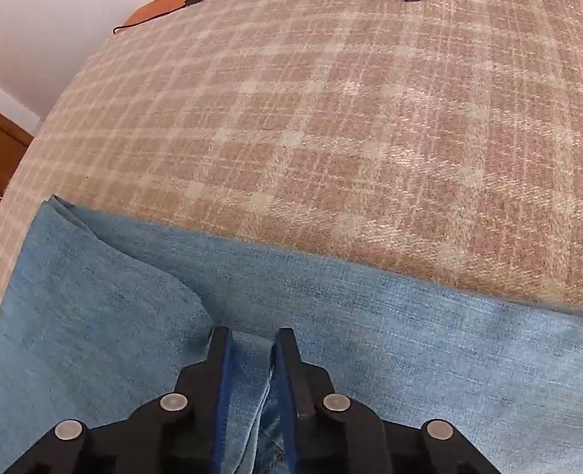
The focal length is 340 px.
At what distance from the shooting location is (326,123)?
17.6 centimetres

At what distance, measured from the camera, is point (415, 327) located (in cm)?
11.7

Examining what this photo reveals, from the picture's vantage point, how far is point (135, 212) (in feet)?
0.677

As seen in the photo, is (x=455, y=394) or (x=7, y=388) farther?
(x=7, y=388)

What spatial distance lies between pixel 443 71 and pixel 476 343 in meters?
0.143

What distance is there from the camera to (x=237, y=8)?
0.276 meters

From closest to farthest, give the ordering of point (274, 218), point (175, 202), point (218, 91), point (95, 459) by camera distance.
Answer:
1. point (95, 459)
2. point (274, 218)
3. point (175, 202)
4. point (218, 91)

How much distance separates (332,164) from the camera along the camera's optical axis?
0.165 m

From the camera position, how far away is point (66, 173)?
11.01 inches

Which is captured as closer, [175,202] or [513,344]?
[513,344]

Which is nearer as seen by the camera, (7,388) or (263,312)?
(263,312)

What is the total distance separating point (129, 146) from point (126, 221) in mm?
82

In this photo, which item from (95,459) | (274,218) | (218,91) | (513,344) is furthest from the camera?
(218,91)

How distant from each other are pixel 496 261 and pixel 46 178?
0.398 meters

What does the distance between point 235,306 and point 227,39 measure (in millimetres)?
227

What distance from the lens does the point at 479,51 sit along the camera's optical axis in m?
0.161

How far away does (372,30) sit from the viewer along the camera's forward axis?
195 mm

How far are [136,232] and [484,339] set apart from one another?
18.5cm

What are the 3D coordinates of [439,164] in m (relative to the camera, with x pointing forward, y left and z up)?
(0.146, -0.069, 0.033)

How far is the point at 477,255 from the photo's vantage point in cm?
12.5

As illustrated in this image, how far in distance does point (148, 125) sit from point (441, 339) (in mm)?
246

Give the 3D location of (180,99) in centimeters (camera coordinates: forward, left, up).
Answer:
(24.0, 8.2, 10.6)

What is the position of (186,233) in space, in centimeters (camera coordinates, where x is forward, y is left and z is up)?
(17.2, 5.4, 0.2)
